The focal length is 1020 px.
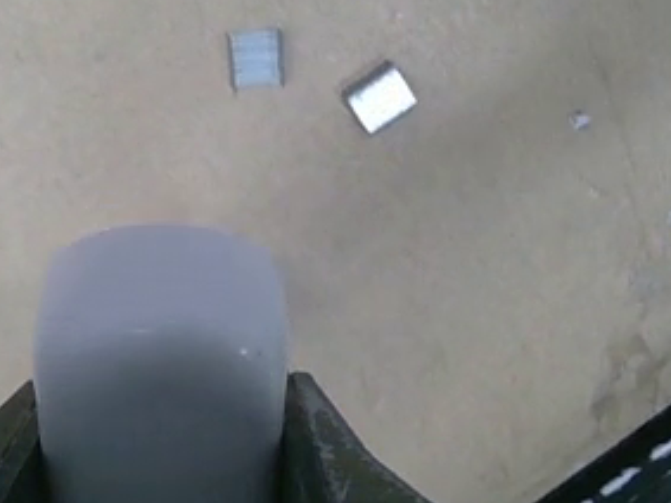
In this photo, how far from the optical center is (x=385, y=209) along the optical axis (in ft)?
0.902

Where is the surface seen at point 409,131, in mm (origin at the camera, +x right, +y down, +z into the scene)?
(18, -31, 268)

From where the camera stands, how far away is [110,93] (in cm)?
24.6

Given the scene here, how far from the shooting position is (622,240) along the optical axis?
0.295 meters

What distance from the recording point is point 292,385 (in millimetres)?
132

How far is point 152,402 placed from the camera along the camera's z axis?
0.106 m

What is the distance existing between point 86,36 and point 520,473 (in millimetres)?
185

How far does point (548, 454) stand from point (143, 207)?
0.148 metres

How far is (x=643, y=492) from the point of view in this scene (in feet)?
1.081

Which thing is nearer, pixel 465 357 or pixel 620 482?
pixel 465 357

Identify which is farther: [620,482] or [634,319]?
[620,482]

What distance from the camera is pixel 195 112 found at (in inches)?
9.95

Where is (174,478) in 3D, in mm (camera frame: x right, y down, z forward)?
(-18, 25, 113)

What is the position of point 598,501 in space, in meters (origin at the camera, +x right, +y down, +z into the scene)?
(0.080, 0.077, 0.328)

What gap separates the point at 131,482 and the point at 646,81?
0.677 feet

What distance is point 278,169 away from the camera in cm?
26.3

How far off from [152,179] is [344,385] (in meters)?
0.084

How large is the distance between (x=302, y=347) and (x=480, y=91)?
85 millimetres

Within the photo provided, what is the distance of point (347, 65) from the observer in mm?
257

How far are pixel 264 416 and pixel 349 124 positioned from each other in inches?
6.38
